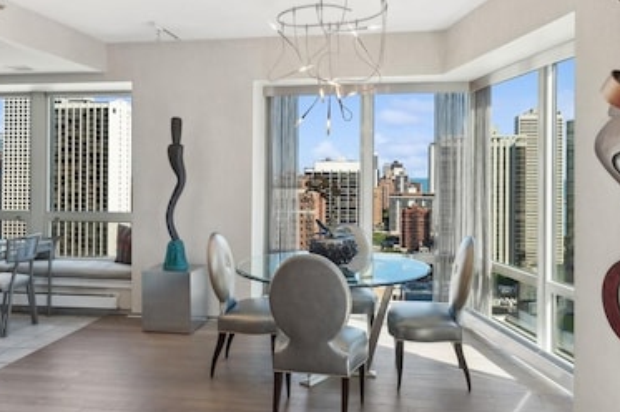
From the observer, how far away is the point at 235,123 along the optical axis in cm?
543

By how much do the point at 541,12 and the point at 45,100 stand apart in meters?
5.45

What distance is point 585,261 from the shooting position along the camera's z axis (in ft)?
9.62

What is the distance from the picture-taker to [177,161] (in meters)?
5.22

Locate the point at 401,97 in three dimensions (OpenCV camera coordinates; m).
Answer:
(0.93, -1.10, 5.59)

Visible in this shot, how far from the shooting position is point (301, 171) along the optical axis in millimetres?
5819

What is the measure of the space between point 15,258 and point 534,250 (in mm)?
4414

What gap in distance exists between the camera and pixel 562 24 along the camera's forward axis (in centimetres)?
325

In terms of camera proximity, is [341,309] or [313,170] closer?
[341,309]

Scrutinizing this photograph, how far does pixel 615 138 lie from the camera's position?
2.59 metres

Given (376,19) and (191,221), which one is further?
(191,221)

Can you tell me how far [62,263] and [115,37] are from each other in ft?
8.19

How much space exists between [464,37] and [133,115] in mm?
3258

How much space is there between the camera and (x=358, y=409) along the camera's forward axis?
3.46m

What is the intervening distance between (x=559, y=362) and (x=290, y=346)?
2.07 m

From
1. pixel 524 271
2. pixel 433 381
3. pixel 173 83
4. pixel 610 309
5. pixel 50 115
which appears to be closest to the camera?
pixel 610 309

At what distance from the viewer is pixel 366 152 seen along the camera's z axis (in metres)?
5.68

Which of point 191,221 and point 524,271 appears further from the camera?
point 191,221

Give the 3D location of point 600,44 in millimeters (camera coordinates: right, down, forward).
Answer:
(1465, -816, 2735)

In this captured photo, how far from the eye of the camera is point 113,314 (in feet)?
19.2

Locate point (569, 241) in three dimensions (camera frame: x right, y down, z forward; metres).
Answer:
(1.84, 0.25, 3.97)

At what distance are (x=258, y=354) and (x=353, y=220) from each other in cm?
183

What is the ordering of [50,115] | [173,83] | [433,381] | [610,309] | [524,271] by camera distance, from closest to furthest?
[610,309], [433,381], [524,271], [173,83], [50,115]
